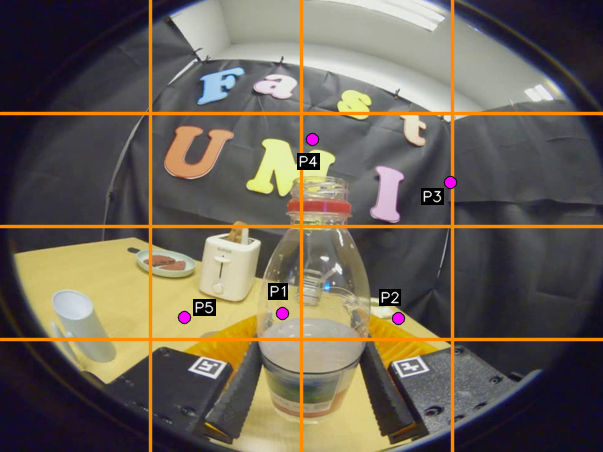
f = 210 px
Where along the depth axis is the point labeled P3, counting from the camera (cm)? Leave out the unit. 95.0
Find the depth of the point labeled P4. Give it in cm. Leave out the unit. 89.1
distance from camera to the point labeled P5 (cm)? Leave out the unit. 31.3
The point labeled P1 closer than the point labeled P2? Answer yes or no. Yes
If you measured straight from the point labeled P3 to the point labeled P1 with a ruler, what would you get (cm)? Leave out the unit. 128.1
